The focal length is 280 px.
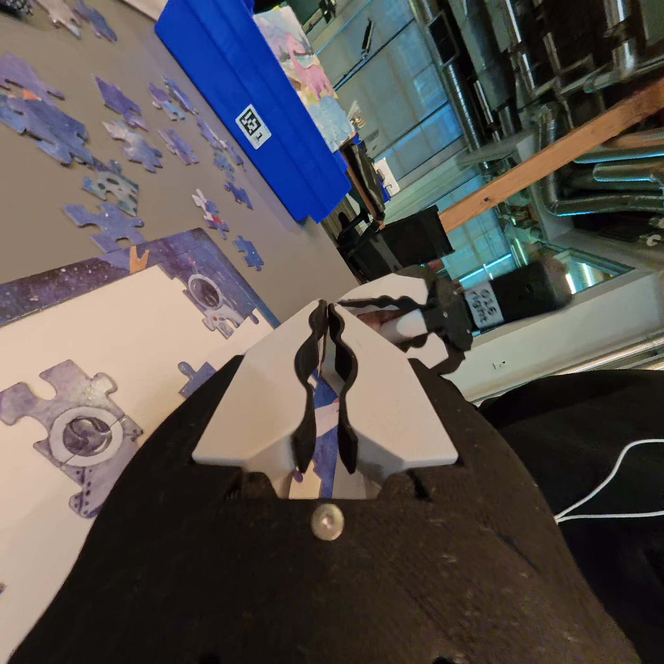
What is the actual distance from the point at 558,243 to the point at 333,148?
13.536ft

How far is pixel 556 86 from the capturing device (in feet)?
9.337

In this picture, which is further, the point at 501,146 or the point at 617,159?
the point at 501,146

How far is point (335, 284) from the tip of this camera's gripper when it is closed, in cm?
33.8

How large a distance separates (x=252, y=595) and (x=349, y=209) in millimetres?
5395

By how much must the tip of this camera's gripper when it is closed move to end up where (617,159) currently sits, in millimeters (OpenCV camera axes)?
(2245, -1343, 2036)

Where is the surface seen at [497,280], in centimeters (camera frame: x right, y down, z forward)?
(14.9, -4.6, 25.0)

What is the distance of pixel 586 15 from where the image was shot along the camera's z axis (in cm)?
250.7

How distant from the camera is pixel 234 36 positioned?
0.320m

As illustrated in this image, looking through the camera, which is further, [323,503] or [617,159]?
[617,159]

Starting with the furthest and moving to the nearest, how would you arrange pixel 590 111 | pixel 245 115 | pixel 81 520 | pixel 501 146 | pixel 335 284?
pixel 501 146
pixel 590 111
pixel 335 284
pixel 245 115
pixel 81 520

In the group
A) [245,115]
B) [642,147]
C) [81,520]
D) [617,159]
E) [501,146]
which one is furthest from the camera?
[501,146]

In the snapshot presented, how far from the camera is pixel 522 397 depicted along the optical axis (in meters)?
0.334

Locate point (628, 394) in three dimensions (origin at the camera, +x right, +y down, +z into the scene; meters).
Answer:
(0.287, 0.060, 0.270)

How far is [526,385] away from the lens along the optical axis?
1.148 ft

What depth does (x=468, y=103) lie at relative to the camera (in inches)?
176.87

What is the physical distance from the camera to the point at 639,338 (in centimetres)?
249.9

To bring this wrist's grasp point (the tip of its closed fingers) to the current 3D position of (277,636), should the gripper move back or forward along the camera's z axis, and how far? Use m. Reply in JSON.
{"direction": "back", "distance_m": 0.114}

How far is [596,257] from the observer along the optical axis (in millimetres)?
2881

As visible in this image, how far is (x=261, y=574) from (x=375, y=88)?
21.845 ft

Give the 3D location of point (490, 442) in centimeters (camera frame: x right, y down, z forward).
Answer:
(3.9, 2.7, 6.9)

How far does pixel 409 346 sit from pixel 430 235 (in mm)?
1882

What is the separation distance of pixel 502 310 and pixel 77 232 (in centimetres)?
30.4

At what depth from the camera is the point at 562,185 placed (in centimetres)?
317.5

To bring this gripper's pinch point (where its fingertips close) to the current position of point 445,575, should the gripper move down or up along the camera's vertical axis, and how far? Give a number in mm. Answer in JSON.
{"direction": "down", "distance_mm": 53}

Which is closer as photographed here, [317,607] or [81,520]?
[317,607]

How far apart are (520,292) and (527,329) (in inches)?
120.37
